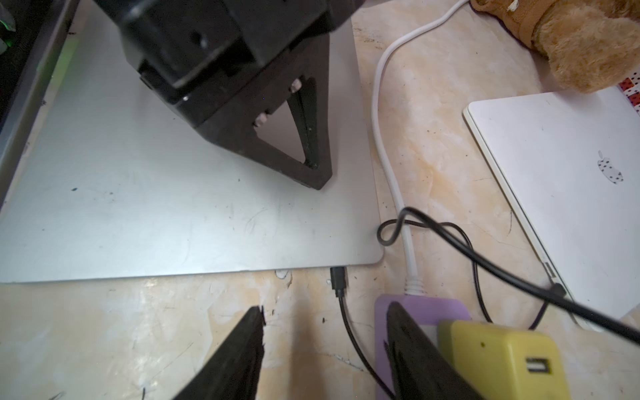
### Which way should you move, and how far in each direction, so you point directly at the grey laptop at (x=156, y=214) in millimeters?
Left by 100 millimeters and up by 19 millimeters.

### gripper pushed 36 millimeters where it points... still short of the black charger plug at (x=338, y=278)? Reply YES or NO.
YES.

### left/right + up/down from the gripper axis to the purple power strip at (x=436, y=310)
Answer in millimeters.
Right by 68 millimeters and down by 29 millimeters.

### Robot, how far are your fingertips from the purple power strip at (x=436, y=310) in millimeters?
Around 79 millimeters.

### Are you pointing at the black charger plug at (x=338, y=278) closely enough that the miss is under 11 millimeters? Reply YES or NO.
NO.

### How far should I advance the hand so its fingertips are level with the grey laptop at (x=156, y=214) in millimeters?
Around 52 millimeters.

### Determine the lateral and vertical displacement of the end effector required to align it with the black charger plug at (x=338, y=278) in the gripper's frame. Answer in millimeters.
Right by 10 millimeters and down by 23 millimeters.

